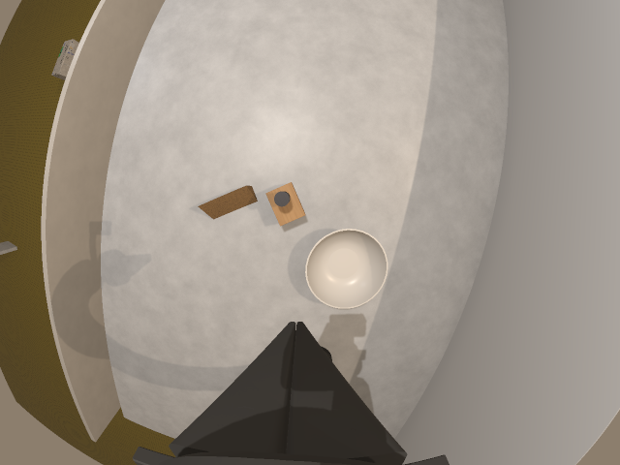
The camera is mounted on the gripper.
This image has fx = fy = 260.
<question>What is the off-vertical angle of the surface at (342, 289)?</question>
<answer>50 degrees</answer>
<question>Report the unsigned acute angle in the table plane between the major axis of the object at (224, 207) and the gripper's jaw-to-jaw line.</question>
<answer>20 degrees</answer>
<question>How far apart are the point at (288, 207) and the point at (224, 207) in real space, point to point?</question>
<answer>13.5 cm</answer>
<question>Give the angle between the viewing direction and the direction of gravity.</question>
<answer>10 degrees</answer>
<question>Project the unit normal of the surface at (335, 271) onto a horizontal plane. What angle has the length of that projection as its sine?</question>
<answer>1 degree</answer>
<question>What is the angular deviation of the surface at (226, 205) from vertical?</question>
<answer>30 degrees</answer>
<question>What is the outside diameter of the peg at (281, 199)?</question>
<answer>2.6 cm</answer>
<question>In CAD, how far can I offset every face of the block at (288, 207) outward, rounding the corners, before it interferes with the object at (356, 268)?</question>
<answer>5.3 cm</answer>
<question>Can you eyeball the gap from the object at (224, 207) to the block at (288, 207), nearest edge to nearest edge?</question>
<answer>2.7 cm</answer>
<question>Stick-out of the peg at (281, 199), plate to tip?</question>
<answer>4.3 cm</answer>
